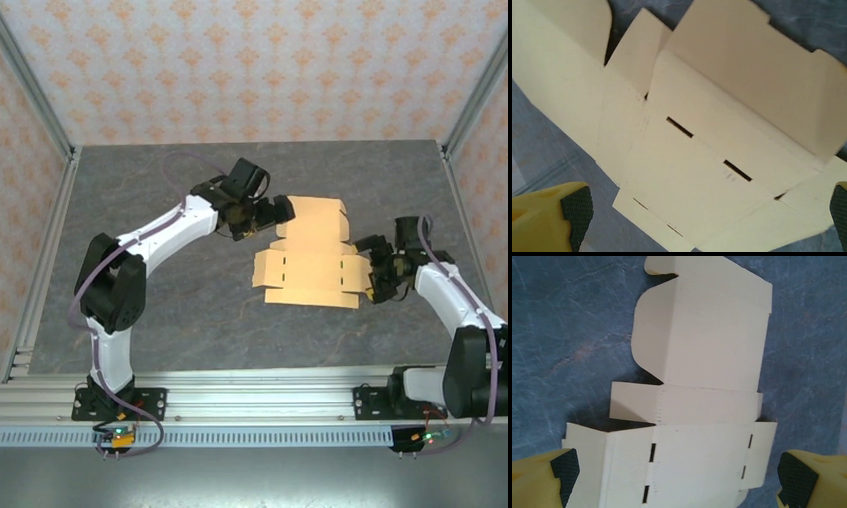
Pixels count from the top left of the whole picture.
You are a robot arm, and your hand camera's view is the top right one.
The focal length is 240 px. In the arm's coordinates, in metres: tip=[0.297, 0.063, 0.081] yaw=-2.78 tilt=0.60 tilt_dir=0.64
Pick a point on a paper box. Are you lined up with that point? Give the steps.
Paper box: pixel (713, 141)
Where the gripper would land if lowered vertically: (755, 132)
Gap right in the picture ≈ -0.025 m
Gap up in the picture ≈ -0.020 m
Picture right, in the arm's axes = (cos(yaw), sin(yaw)) = (cos(-2.78), sin(-2.78)) = (-0.935, -0.354)
Picture up, in the arm's axes = (-sin(yaw), cos(yaw)) = (0.354, -0.935)
Move = gap right * picture right + gap up * picture up = -0.025 * (-0.935, -0.354) + (-0.020) * (0.354, -0.935) = (0.016, 0.028) m
Goal = tip + move = (0.297, 0.063) + (0.016, 0.028) = (0.313, 0.091) m
Length of the move = sqrt(0.016^2 + 0.028^2) = 0.032 m
Lined up (within 0.02 m)? 0.032 >= 0.02, so no
